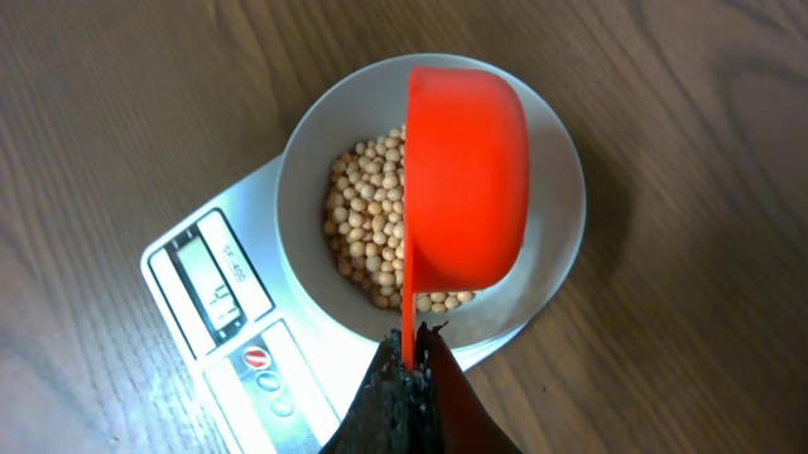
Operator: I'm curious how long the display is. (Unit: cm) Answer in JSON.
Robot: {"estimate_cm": 5.1}
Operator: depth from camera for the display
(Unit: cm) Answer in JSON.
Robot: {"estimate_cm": 22.7}
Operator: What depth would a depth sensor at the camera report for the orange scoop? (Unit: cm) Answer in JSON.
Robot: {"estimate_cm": 9.2}
